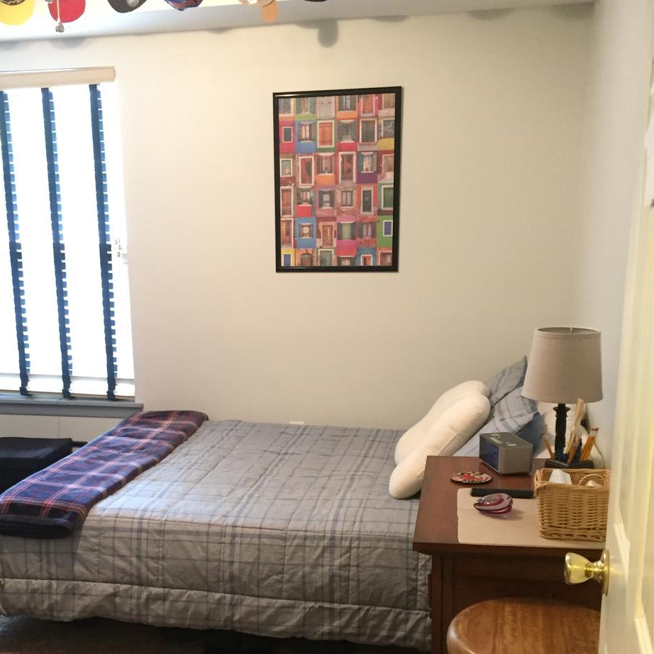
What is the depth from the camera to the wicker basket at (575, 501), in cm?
192.6
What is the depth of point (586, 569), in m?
1.347
